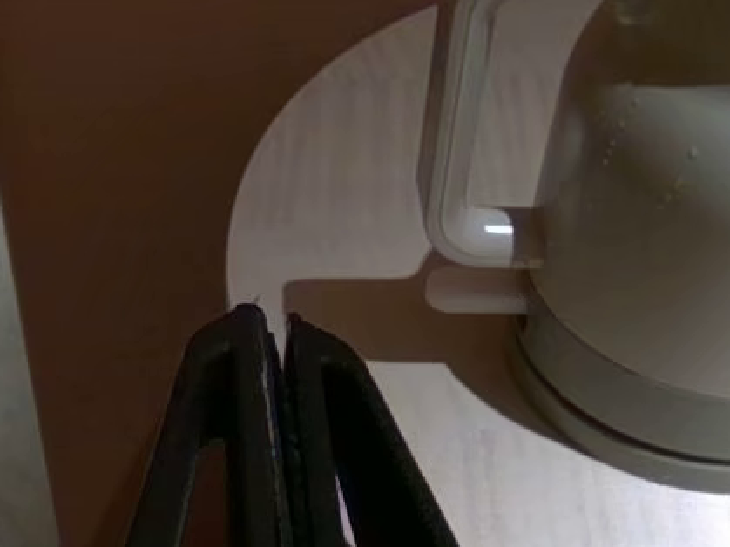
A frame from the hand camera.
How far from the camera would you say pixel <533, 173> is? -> The depth is 0.604 metres.
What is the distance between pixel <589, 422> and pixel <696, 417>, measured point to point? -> ~0.039 metres
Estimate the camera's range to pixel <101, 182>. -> 0.838 metres, roughly.
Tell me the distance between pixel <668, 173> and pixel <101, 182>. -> About 0.545 metres, straight-line.
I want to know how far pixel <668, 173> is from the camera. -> The camera is 0.377 metres from pixel <668, 173>.
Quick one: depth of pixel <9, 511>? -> Roughly 1.209 metres.
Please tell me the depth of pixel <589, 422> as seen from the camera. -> It's about 0.440 metres away.
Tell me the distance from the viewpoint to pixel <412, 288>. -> Approximately 0.518 metres.
